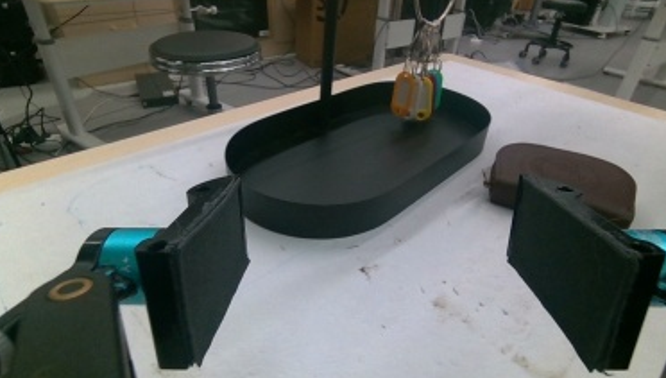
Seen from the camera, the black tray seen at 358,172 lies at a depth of 351 millimeters.
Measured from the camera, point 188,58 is 1055 millimeters away.
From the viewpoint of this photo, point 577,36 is 3749 millimeters away.
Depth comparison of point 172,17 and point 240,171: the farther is point 172,17.
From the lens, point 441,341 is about 210 millimeters away.
